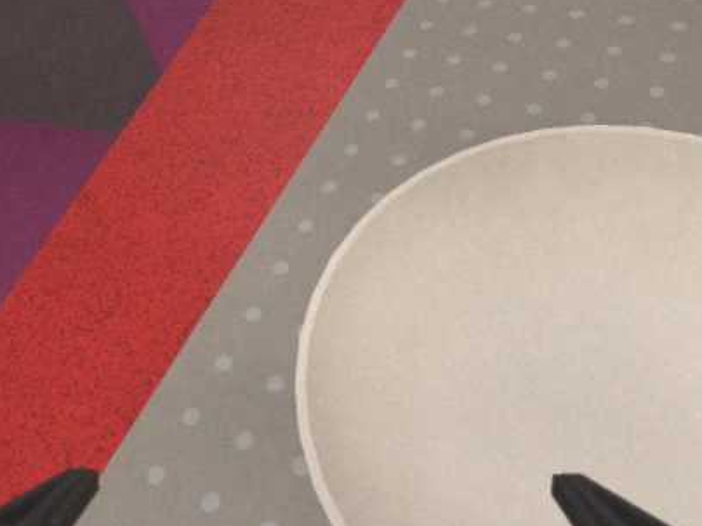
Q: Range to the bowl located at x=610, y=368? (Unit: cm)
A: 21.3 centimetres
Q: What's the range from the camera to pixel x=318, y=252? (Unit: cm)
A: 26.5 centimetres
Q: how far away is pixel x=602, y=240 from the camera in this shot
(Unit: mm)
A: 230 millimetres
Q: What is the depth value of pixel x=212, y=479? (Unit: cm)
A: 21.4 centimetres
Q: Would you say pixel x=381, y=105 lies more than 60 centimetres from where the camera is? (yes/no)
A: No
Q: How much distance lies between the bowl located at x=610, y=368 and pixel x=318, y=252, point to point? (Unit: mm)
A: 122 millimetres
